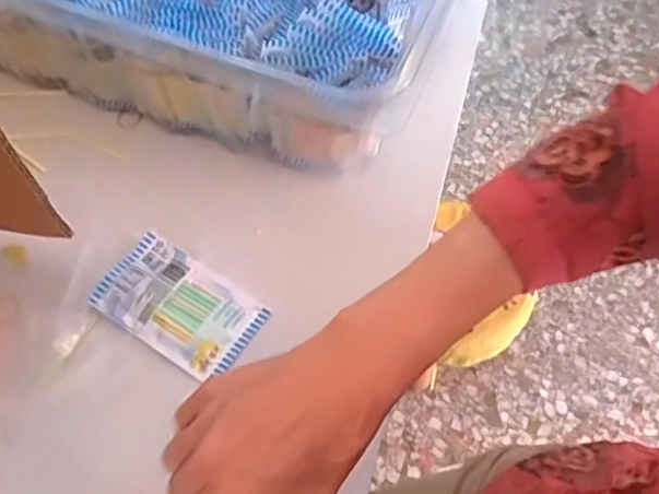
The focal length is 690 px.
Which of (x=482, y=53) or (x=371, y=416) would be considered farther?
(x=482, y=53)

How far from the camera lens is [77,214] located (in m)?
0.50

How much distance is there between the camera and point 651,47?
63.61 inches

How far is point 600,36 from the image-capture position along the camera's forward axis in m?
1.63

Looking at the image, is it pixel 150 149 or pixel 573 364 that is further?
pixel 573 364

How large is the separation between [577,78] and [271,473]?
1.45 m

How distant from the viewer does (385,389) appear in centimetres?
32.5

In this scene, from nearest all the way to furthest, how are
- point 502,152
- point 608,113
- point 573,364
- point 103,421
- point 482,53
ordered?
point 608,113
point 103,421
point 573,364
point 502,152
point 482,53

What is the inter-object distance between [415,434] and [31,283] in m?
0.74

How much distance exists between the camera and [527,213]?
346mm

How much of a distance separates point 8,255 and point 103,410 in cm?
14.2

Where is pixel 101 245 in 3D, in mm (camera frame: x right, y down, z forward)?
(-159, -1, 485)

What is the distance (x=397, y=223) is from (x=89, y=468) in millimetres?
289

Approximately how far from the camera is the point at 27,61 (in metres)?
0.55

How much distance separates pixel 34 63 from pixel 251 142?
186mm

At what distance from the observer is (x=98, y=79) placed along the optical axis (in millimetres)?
523

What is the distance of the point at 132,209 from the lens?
509 millimetres

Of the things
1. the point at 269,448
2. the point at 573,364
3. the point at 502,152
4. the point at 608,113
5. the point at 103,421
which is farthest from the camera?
the point at 502,152

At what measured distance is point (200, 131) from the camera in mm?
532

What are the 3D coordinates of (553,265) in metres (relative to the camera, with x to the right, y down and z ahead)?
(0.115, 0.009, 0.347)

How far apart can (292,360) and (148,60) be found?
25.3cm

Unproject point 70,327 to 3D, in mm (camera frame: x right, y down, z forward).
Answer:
(-164, 51, 439)

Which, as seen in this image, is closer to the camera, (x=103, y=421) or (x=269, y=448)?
(x=269, y=448)
